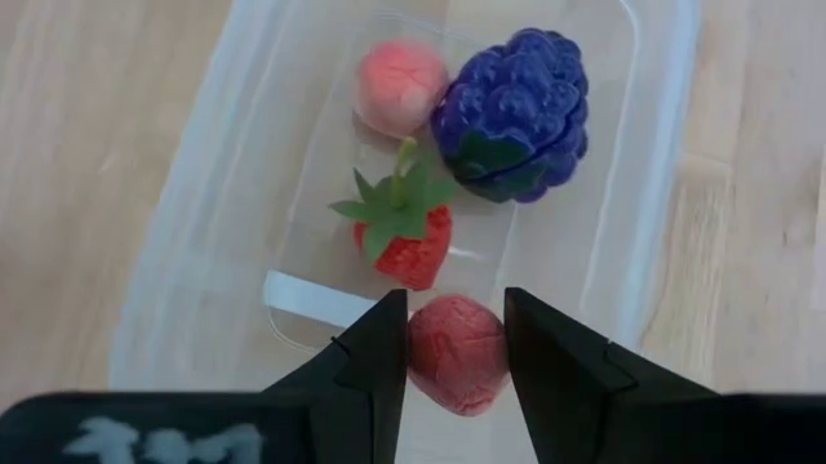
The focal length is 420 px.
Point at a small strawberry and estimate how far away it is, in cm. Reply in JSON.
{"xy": [407, 239], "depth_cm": 12.4}
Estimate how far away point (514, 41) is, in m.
0.129
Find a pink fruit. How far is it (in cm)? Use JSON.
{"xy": [399, 84], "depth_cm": 13.1}
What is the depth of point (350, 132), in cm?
15.5
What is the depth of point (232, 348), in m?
0.142
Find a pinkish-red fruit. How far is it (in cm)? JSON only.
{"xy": [454, 355], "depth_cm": 9.3}
